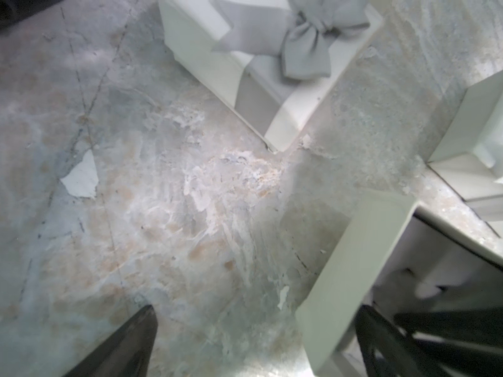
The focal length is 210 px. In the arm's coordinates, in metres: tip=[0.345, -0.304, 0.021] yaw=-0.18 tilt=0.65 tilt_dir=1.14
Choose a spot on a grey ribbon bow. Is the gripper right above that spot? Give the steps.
Grey ribbon bow: at (275, 32)
Spot straight below the gripper: (251, 302)
Error right in the picture ≈ 0.004 m
Error up in the picture ≈ 0.107 m
Picture right, in the arm's axes = (cos(yaw), sin(yaw)) = (cos(-0.18), sin(-0.18)) = (0.984, -0.179)
Picture up, in the arm's axes = (-sin(yaw), cos(yaw)) = (0.179, 0.984)
Move = error right · picture right + error up · picture up = 0.004 · (0.984, -0.179) + 0.107 · (0.179, 0.984) = (0.023, 0.105) m
New position = tip + move = (0.345, -0.304) + (0.023, 0.105) = (0.368, -0.199) m
Length of the move = √(0.023² + 0.105²) = 0.107 m
Lined up (within 0.02 m)? 0.107 ≥ 0.02, so no
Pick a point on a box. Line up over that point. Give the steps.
Box: at (273, 102)
Spot straight below the gripper: (251, 302)
Error right in the picture ≈ 0.004 m
Error up in the picture ≈ 0.081 m
Picture right, in the arm's axes = (cos(yaw), sin(yaw)) = (cos(-0.18), sin(-0.18)) = (0.984, -0.179)
Picture up, in the arm's axes = (-sin(yaw), cos(yaw)) = (0.179, 0.984)
Move = error right · picture right + error up · picture up = 0.004 · (0.984, -0.179) + 0.081 · (0.179, 0.984) = (0.018, 0.079) m
New position = tip + move = (0.345, -0.304) + (0.018, 0.079) = (0.363, -0.225) m
Length of the move = √(0.018² + 0.079²) = 0.081 m
Lined up already (within 0.02 m)? 0.081 ≥ 0.02, so no
